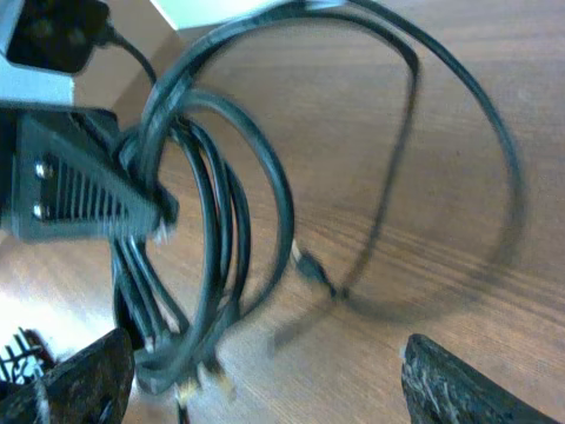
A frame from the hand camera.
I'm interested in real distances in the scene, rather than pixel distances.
distance from the spot at pixel <386, 311> to the spot at pixel <65, 203> is roughly 27.7 cm
Between the spot at pixel <386, 311> and the spot at pixel <64, 183>, the nearer to the camera turns out to be the spot at pixel <64, 183>.
A straight line from the spot at pixel <327, 324> to the spot at pixel <64, 183> would be 27.0 cm long.
Looking through the camera, the spot at pixel <350, 159> is about 47.1 cm away.
In this photo, of the spot at pixel <494, 348> and the spot at pixel <65, 203>, the more distant one is the spot at pixel <494, 348>.
Comparing how far the spot at pixel <327, 324> and the spot at pixel <466, 95> are from the camera, the farther is the spot at pixel <466, 95>.
The direct distance between the spot at pixel <466, 95> and the spot at pixel <494, 348> works out to 27.9 cm.
